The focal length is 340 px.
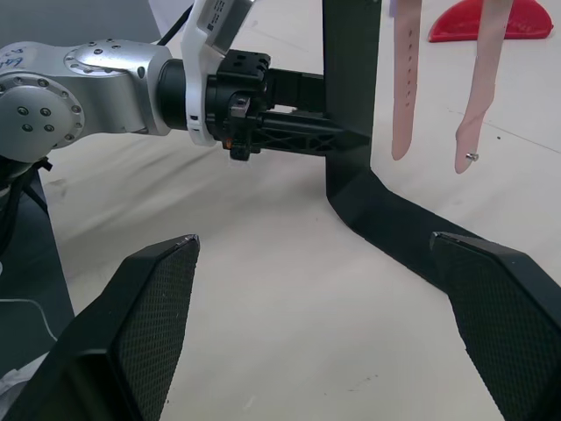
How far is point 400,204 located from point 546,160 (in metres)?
0.142

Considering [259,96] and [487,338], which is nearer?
[487,338]

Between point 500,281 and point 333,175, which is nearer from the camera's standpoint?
point 500,281

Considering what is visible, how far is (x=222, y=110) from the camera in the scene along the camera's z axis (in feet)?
0.751

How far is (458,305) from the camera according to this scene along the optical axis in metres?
0.089

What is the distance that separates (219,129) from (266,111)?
0.110 ft

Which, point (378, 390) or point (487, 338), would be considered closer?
point (487, 338)

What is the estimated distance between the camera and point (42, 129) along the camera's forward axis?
0.756 ft

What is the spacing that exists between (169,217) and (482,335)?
0.286m

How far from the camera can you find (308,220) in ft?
0.961

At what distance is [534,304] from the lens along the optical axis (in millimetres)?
62

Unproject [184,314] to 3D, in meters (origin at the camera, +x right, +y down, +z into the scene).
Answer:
(-0.024, 0.027, 0.088)

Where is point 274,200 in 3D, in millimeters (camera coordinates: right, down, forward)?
(-4, -8, 314)

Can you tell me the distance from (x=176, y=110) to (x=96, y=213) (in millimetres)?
166

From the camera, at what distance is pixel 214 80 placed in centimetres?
22.4

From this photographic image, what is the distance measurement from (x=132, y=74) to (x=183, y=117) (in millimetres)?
41

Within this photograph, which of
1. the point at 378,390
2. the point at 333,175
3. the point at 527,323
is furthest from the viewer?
the point at 333,175

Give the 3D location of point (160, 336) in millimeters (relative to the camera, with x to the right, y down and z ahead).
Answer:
(-24, 26, 72)

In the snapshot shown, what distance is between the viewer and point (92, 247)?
31.4 centimetres

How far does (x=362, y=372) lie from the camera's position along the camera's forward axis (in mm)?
205

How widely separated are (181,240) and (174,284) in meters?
0.014

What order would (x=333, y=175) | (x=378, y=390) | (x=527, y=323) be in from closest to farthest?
(x=527, y=323) → (x=378, y=390) → (x=333, y=175)

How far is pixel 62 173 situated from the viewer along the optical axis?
40.3 centimetres
